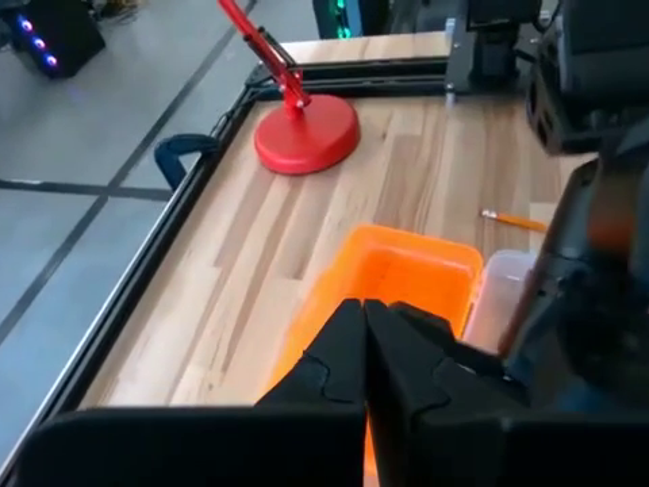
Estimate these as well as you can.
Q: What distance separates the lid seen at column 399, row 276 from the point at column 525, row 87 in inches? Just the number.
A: 12.9
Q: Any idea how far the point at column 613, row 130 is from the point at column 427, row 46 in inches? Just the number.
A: 22.5
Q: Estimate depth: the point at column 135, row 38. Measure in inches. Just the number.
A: 134.5
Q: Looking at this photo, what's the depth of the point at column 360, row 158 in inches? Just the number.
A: 22.7
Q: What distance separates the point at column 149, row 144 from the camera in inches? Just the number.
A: 95.1
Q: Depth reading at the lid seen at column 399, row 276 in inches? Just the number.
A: 17.3
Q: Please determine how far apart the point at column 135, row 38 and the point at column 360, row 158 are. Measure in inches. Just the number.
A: 139.6
